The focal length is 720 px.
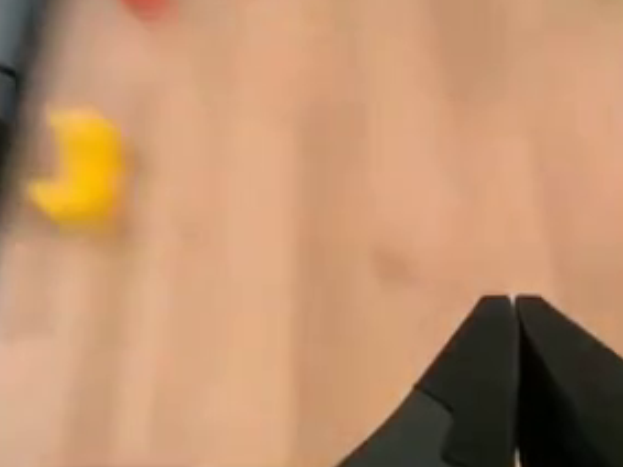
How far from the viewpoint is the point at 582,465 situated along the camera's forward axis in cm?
6.4

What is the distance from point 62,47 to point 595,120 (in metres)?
0.373

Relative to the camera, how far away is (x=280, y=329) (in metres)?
0.393

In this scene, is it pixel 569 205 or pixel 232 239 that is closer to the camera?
pixel 569 205

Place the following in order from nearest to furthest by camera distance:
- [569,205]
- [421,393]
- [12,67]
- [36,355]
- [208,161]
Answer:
[421,393], [569,205], [36,355], [208,161], [12,67]

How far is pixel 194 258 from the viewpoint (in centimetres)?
42.8

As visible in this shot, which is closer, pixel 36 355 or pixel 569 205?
pixel 569 205

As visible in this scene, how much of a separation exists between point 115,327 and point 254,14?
234mm

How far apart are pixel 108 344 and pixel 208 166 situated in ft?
0.391

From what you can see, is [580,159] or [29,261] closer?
[580,159]

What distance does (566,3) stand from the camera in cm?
45.1

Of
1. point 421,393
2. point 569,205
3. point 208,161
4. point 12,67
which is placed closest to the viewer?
point 421,393

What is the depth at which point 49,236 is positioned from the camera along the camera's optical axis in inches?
18.23

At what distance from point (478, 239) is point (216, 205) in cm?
15.8

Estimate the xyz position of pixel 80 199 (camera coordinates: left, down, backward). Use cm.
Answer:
(13.1, -2.0, -44.5)

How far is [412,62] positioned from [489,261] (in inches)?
5.94

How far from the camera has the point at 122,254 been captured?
44.3cm

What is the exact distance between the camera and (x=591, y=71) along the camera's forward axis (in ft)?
1.380

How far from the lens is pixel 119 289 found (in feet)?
1.416

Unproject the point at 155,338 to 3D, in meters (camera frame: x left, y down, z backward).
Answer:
(0.082, 0.056, -0.411)

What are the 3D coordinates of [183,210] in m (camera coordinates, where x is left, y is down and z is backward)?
(0.074, -0.014, -0.447)

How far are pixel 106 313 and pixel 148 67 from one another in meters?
0.179

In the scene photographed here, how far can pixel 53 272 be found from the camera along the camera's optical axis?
44.9 cm
